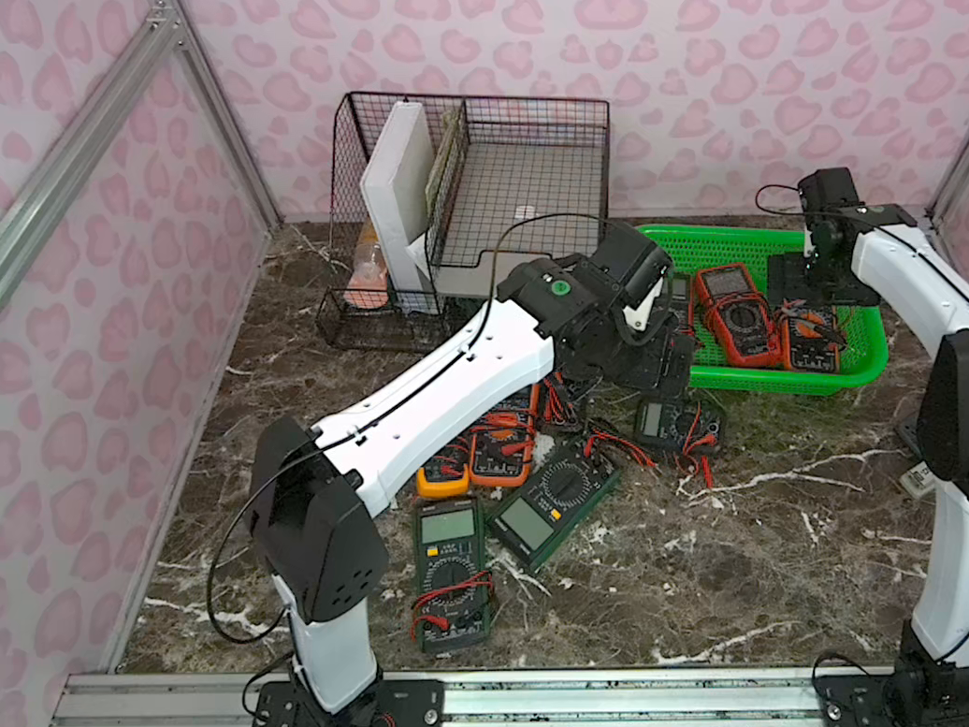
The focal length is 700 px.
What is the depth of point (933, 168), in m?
1.20
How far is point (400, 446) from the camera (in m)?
0.47
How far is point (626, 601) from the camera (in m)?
0.83
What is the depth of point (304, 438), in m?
0.47
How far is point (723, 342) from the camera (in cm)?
102.2
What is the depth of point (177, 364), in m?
1.00
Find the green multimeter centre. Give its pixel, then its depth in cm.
(562, 489), 88.7 cm
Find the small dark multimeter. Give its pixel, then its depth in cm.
(687, 426), 92.4 cm
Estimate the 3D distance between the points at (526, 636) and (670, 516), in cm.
22.8
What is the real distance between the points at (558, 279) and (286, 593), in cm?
31.2
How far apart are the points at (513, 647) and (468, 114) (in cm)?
73.1
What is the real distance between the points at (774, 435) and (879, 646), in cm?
27.1
